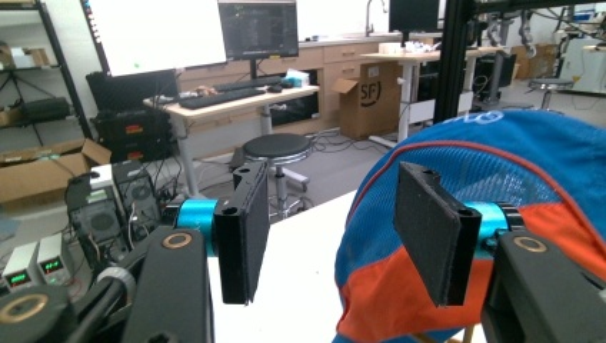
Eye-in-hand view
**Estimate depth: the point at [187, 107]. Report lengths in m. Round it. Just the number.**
1.4

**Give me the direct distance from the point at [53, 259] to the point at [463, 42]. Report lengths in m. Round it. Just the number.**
1.9

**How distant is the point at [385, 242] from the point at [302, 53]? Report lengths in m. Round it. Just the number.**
2.8

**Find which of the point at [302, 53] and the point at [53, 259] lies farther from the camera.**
point at [302, 53]

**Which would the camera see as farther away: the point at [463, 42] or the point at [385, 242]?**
point at [463, 42]

